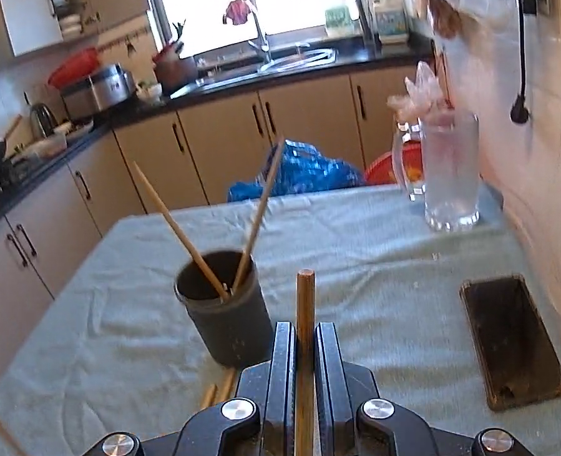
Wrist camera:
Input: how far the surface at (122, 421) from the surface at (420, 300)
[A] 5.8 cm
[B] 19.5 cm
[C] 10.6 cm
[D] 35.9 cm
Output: D
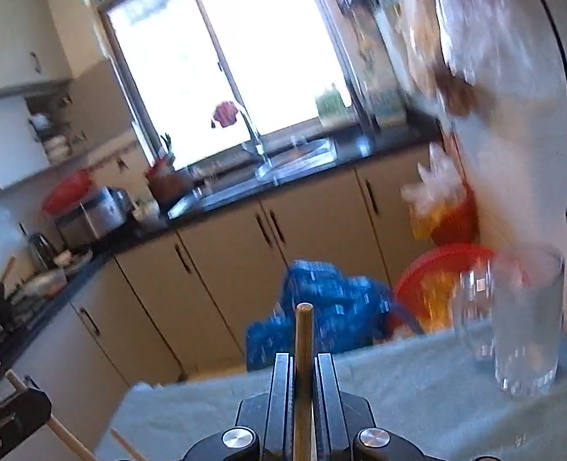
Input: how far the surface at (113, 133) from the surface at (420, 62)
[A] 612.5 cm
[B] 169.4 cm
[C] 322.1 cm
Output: B
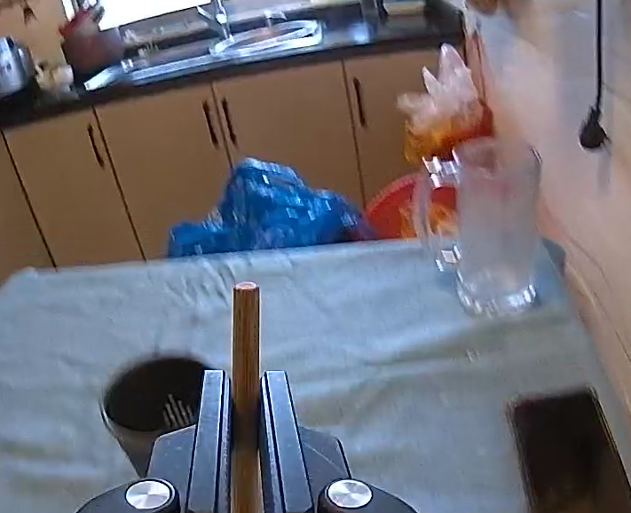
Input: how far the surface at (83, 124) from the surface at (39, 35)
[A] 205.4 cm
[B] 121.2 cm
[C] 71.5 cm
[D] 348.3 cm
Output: C
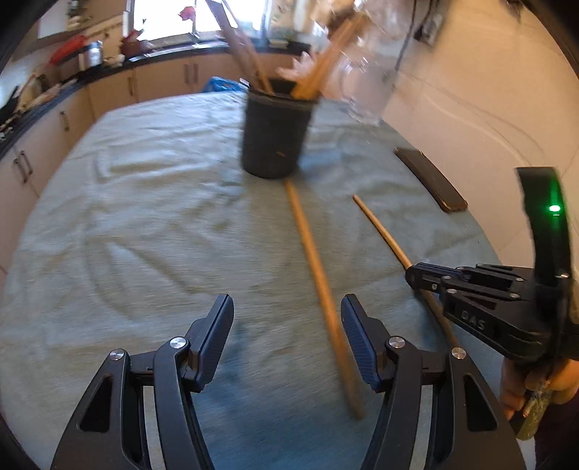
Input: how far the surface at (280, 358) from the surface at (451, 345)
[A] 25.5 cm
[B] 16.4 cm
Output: B
